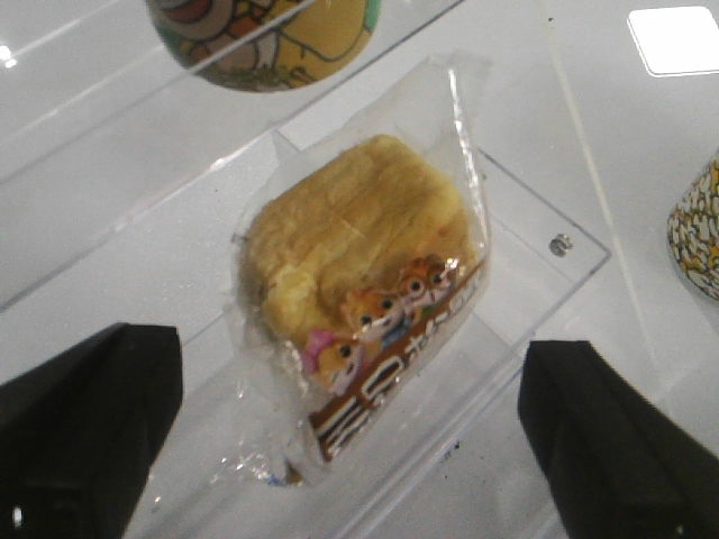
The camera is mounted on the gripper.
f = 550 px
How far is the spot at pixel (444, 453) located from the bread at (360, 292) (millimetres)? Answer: 191 mm
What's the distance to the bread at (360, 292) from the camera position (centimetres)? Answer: 14 cm
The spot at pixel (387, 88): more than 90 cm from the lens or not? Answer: no
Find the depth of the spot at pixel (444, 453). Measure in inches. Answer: 12 in
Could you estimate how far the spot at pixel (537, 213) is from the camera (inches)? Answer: 14 in
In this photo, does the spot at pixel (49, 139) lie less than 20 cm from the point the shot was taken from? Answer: no
